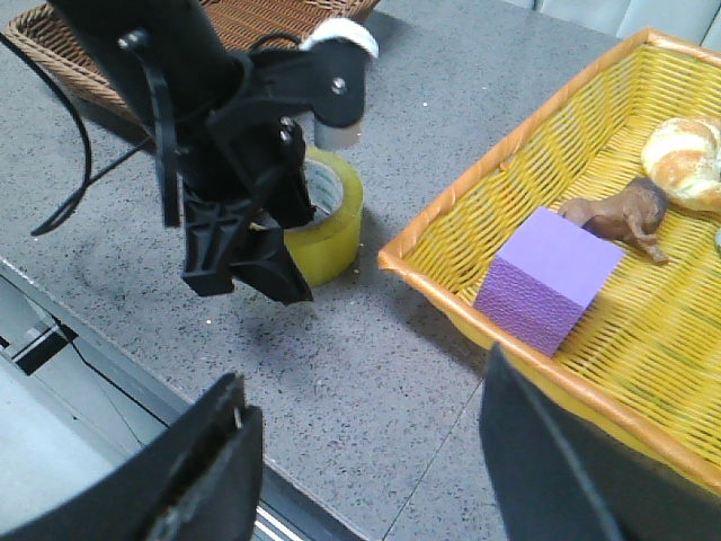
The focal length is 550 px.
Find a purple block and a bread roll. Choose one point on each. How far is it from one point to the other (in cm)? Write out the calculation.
Purple block: pixel (549, 280), depth ≈ 32.5 cm
Bread roll: pixel (683, 158), depth ≈ 43.8 cm
Difference in the image plane ≈ 16.9 cm
Depth difference = 43.8 − 32.5 = 11.3 cm
Total distance = √(difference in the image plane² + depth difference²) = √(16.9² + 11.3²) = 20.3 cm
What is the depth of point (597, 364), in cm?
36.3
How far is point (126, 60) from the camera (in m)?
0.227
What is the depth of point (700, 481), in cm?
26.0
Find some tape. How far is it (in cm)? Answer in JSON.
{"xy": [339, 220], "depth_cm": 38.9}
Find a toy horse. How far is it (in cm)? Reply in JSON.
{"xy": [621, 215], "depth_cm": 41.9}
